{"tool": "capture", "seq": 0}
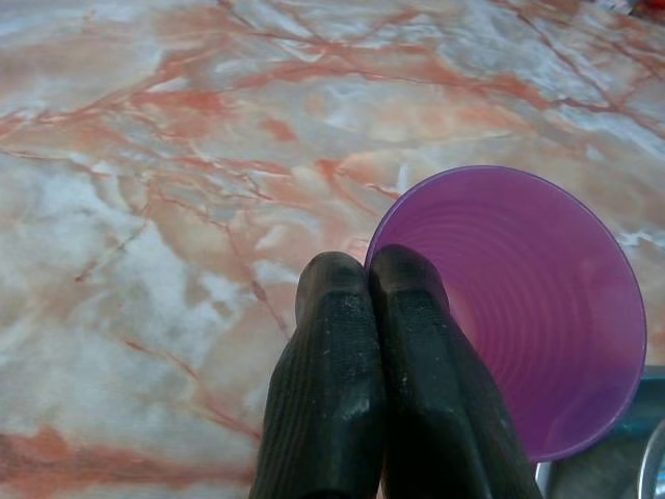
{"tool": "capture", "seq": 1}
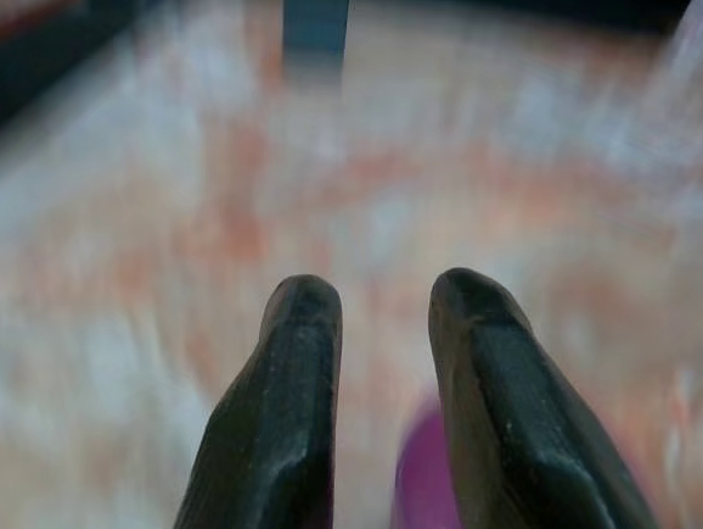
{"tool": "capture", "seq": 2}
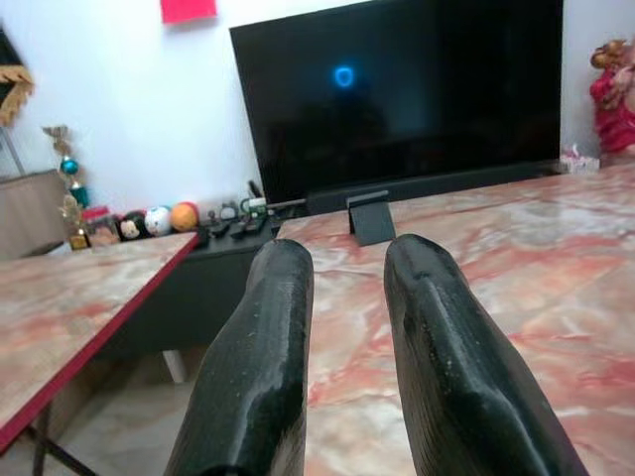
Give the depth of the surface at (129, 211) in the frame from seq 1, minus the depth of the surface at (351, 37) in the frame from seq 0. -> -7.5 cm
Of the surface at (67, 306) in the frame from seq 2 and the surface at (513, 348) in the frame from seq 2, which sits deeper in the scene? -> the surface at (67, 306) in the frame from seq 2
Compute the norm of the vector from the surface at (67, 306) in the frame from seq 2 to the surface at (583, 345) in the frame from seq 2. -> approximately 70.5 cm
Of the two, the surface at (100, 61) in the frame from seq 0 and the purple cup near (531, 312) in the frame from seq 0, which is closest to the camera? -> the purple cup near (531, 312) in the frame from seq 0
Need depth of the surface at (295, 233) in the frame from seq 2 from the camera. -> approximately 81.1 cm
